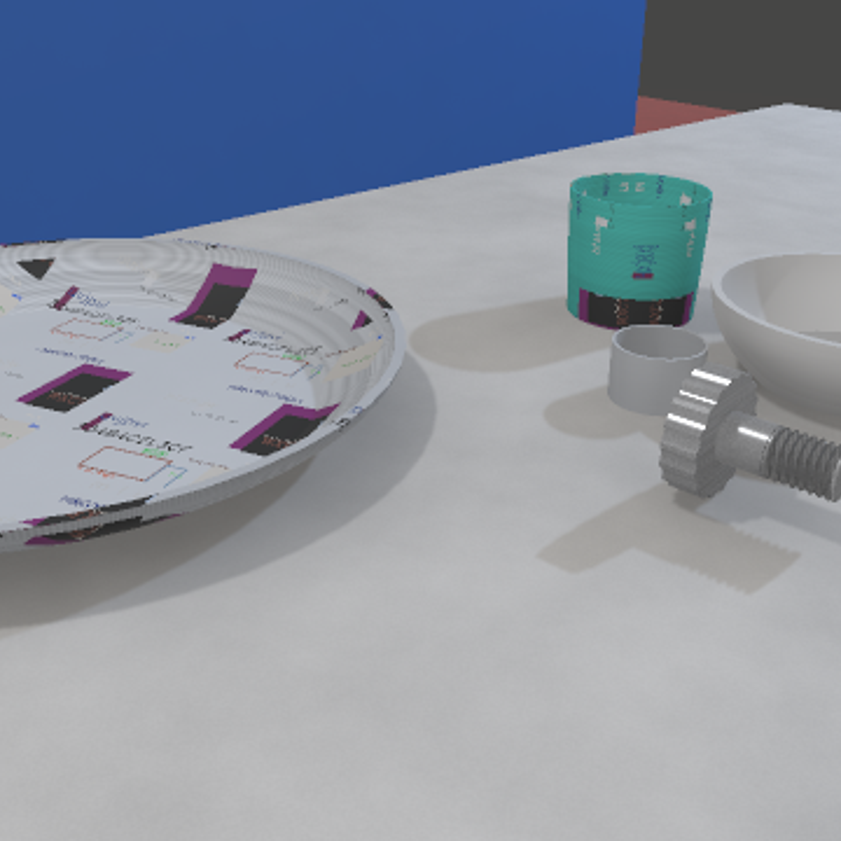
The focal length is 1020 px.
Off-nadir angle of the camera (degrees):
64
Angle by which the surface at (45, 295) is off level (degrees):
29
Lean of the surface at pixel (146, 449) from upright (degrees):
90
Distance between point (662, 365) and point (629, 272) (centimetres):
7.8
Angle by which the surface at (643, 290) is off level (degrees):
87
